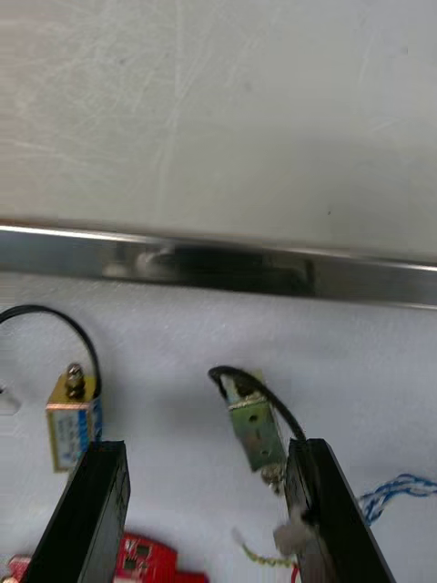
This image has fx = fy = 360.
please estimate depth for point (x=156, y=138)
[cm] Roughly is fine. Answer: 11 cm.
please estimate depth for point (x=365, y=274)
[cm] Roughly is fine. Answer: 9 cm.
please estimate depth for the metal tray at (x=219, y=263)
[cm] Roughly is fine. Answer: 9 cm.
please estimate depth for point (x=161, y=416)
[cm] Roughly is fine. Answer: 13 cm.
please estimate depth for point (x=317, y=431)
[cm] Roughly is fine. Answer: 14 cm.
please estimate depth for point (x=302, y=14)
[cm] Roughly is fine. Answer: 10 cm.
